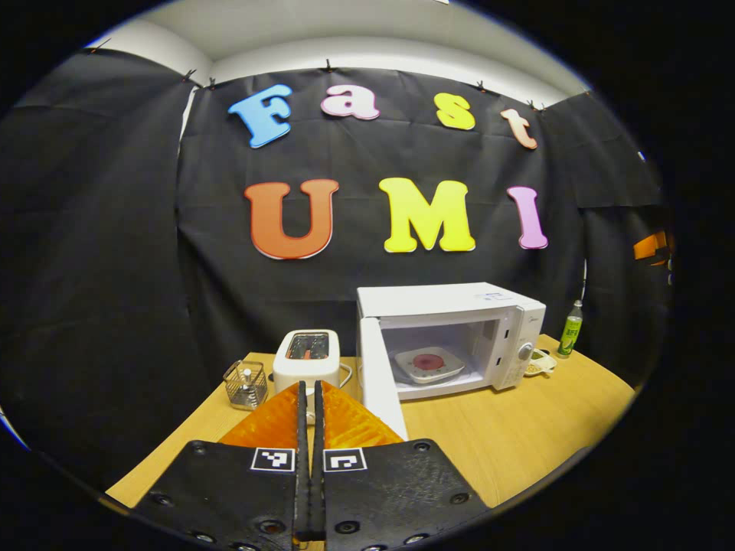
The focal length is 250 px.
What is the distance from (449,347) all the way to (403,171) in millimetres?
646

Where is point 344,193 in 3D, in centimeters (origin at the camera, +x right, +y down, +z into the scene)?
(-6.6, -29.6, 74.2)

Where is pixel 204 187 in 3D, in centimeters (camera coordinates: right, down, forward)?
(-52.1, -34.1, 63.0)

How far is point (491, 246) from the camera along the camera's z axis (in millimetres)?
814

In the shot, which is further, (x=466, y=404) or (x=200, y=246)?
(x=200, y=246)

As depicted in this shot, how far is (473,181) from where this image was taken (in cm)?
80.7

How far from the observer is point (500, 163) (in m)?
0.79

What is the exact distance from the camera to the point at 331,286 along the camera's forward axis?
29.49 inches

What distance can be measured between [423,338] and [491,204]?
0.61 meters

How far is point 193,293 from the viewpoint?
64.8 centimetres

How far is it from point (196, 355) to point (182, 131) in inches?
38.13

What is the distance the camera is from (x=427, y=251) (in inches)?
31.55

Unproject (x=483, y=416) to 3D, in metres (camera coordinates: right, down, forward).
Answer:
(0.261, 0.322, 0.389)

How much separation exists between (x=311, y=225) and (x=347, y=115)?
0.50m

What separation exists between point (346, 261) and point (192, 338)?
0.60 metres

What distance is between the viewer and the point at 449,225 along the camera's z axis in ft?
2.63

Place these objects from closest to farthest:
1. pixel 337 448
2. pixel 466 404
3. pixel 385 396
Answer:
1. pixel 337 448
2. pixel 385 396
3. pixel 466 404

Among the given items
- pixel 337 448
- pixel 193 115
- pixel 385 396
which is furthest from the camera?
pixel 193 115

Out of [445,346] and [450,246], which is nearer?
[445,346]

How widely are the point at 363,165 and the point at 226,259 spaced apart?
56.9 cm

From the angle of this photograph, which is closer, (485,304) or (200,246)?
(485,304)

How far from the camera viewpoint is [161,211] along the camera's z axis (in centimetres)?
52.0

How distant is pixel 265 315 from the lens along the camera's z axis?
71.1 centimetres
